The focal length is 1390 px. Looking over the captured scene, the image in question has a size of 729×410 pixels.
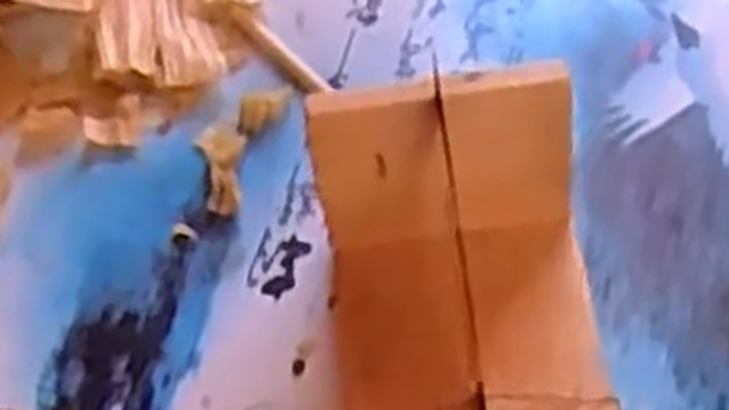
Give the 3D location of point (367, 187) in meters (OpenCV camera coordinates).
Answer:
(0.001, -0.005, 0.394)

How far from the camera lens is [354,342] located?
40.0 cm

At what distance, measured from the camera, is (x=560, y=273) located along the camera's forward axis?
0.406 metres

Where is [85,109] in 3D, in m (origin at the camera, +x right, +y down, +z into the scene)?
(-0.092, -0.031, 0.474)

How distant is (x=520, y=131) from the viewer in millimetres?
389

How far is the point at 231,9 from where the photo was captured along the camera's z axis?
0.498m

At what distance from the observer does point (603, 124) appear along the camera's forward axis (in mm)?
453

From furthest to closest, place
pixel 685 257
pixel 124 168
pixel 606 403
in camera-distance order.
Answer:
pixel 124 168
pixel 685 257
pixel 606 403

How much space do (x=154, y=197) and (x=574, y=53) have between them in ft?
0.492

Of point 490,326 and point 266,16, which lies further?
point 266,16

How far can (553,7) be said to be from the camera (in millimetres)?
490

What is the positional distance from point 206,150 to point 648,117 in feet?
0.474

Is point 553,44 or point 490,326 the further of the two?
point 553,44

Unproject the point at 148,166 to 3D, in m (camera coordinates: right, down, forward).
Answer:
(-0.070, -0.013, 0.464)

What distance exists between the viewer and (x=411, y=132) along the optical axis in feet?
1.268

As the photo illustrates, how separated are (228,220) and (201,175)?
20 mm

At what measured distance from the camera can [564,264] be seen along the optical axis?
40.8 cm

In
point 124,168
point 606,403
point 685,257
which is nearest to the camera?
point 606,403

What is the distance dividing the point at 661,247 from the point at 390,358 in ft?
0.308

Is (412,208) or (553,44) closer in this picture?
(412,208)

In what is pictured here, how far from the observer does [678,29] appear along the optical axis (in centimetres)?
48.0

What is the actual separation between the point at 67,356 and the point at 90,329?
0.011 meters

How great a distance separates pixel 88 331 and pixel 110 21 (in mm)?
117
